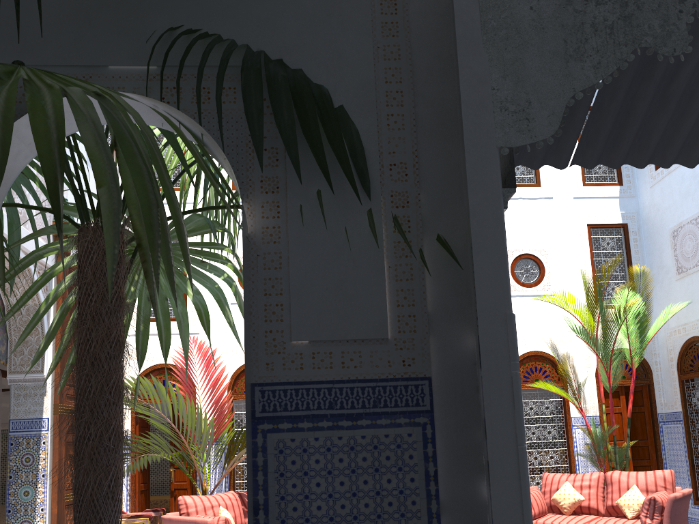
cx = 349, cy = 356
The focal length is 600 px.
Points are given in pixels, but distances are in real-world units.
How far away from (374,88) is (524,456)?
3.58 feet

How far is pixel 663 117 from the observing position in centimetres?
233

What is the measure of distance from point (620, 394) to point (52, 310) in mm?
5544

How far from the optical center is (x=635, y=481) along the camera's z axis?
491cm

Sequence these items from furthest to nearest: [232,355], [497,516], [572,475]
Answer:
[232,355] > [572,475] > [497,516]

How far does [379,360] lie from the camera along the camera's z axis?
5.17 ft

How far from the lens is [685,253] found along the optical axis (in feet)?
19.6

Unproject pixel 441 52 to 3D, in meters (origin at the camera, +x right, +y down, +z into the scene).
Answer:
(0.27, -0.88, 1.73)

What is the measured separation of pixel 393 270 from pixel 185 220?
132 centimetres

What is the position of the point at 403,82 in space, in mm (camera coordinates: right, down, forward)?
(154, -776, 1696)

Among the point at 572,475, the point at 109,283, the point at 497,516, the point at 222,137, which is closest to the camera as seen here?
the point at 109,283

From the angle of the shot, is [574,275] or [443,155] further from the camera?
[574,275]

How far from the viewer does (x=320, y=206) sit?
1.59 m

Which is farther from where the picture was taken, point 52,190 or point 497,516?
point 497,516

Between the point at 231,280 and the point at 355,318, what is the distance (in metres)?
1.43

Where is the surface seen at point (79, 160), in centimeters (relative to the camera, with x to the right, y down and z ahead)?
(-91, -66, 201)

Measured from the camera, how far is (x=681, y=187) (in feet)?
19.7

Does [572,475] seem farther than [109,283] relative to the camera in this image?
Yes

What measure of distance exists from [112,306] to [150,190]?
79 cm

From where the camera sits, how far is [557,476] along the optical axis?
539 centimetres

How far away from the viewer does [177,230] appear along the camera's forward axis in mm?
1465

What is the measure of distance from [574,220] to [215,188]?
5.99 meters

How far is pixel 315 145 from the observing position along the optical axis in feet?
5.09
